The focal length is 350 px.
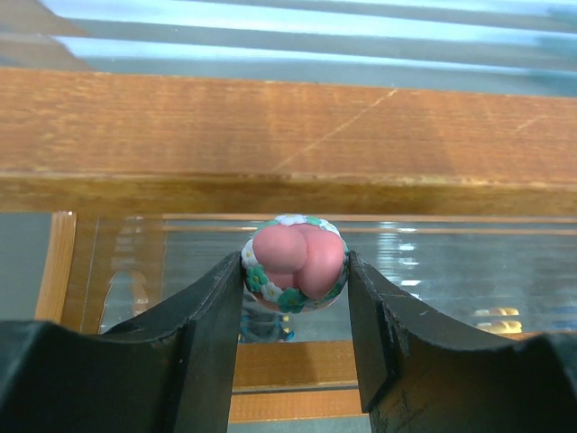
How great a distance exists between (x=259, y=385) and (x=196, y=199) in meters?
0.14

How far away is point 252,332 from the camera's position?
9.53 inches

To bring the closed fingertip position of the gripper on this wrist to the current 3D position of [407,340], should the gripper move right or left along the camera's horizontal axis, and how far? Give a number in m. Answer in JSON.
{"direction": "right", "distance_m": 0.021}

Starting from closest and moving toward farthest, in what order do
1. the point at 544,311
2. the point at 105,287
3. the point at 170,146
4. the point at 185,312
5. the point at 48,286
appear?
1. the point at 170,146
2. the point at 185,312
3. the point at 48,286
4. the point at 105,287
5. the point at 544,311

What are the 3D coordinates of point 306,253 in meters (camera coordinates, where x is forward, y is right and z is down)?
(0.122, 0.004, 0.012)

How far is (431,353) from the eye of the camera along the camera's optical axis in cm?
5.5

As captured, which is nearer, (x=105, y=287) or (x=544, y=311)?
(x=105, y=287)

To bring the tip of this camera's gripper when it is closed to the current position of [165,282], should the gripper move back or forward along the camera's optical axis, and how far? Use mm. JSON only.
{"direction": "forward", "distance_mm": 148}

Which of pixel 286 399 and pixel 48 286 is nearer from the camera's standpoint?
pixel 48 286

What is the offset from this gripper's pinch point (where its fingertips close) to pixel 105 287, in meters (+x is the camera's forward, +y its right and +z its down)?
(0.026, -0.095, 0.016)

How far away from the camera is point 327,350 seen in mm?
167

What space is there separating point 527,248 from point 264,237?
0.36m

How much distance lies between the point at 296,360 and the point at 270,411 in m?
0.14

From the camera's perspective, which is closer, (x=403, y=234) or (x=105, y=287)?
(x=105, y=287)

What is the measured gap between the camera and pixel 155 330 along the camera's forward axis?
0.07 m

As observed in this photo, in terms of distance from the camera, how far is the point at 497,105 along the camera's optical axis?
0.06 metres

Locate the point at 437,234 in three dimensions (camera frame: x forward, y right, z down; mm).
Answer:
(364, 150, 18)

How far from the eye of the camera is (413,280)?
34.4cm

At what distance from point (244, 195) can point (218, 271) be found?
0.274ft

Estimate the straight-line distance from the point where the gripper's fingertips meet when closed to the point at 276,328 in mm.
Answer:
116

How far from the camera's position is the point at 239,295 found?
0.14m

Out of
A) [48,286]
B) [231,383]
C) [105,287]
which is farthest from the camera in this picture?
[105,287]

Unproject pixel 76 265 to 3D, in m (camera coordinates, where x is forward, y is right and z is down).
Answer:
(0.157, -0.097, 0.022)

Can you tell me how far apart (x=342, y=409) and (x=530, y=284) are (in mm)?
235

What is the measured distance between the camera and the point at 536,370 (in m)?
0.04

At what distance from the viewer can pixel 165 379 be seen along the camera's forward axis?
2.41 inches

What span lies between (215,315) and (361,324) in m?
0.05
